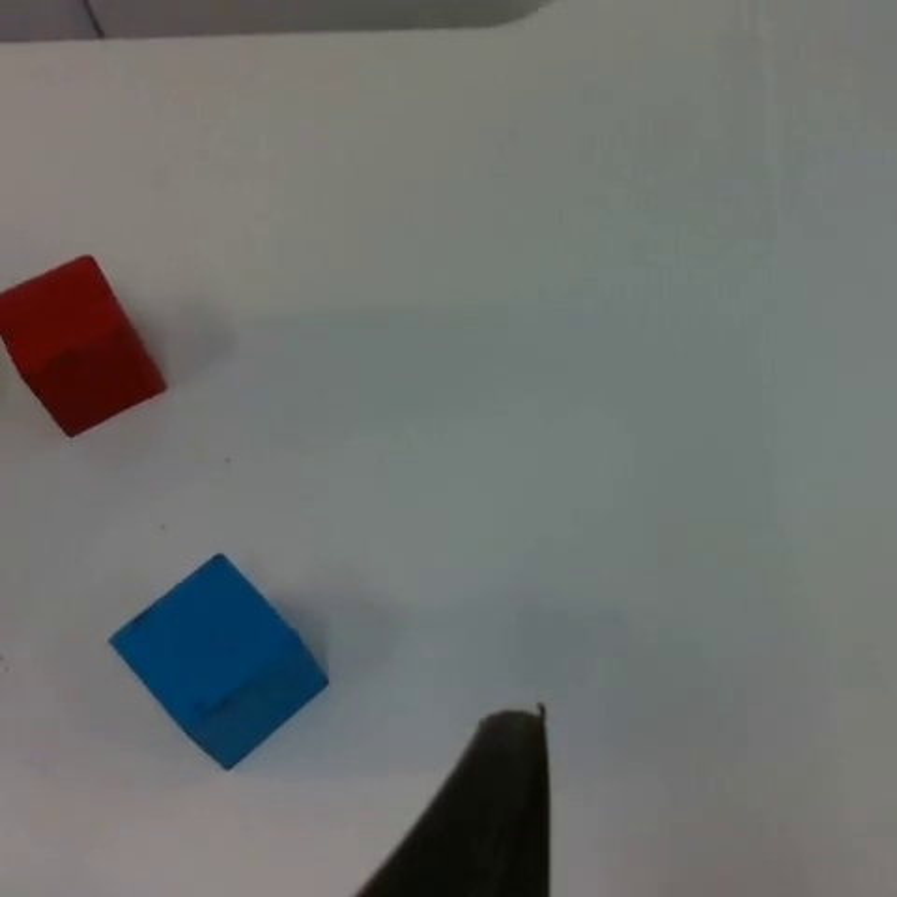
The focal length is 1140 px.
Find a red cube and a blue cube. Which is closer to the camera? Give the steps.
Red cube: pixel (77, 350), depth ≈ 48.4 cm
Blue cube: pixel (213, 653), depth ≈ 40.9 cm
Depths: 40.9 < 48.4
Closer: blue cube
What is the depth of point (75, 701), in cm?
45.5
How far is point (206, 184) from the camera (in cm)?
60.0
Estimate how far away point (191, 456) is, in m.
0.513
